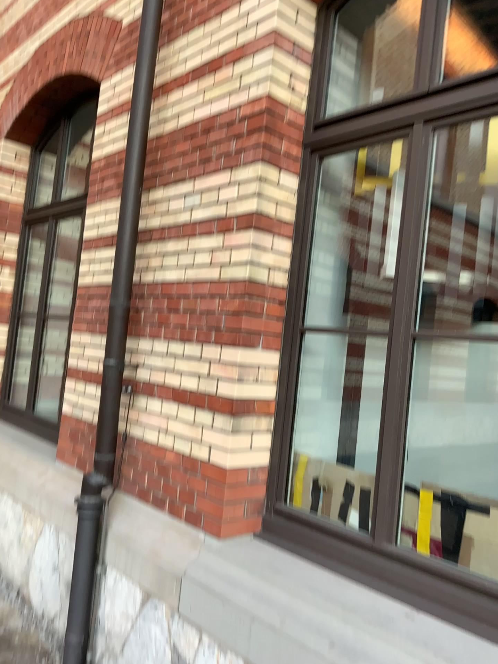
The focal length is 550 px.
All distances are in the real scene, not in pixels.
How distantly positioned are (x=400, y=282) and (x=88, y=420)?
2044mm

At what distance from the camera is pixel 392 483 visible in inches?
80.2

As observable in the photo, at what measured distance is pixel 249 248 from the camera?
2327 mm

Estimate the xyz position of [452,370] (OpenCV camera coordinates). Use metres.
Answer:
(0.88, 0.17, 2.40)

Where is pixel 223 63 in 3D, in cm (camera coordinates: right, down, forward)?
(-12, -125, 257)

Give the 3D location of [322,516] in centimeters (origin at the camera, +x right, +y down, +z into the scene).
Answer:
(30, 75, 227)

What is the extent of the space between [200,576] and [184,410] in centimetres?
70

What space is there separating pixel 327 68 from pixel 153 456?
6.56ft

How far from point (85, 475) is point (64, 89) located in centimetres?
301

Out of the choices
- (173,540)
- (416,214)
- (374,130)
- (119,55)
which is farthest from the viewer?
(119,55)

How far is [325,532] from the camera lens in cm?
215

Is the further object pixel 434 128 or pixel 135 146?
pixel 135 146

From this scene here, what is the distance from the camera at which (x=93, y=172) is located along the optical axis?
137 inches

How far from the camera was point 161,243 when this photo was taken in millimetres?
2764

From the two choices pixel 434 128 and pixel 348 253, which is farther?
pixel 348 253

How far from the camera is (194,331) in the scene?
99.1 inches

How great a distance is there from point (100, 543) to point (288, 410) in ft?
3.77

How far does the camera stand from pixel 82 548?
2.67 m

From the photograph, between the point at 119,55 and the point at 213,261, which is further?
the point at 119,55

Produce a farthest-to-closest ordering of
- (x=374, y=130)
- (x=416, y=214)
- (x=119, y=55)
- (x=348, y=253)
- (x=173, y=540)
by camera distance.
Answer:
(x=119, y=55), (x=348, y=253), (x=173, y=540), (x=374, y=130), (x=416, y=214)

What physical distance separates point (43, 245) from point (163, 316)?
2316 mm

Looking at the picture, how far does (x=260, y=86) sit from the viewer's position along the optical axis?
2392 millimetres

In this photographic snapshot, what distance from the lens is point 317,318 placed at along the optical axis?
2.70 m
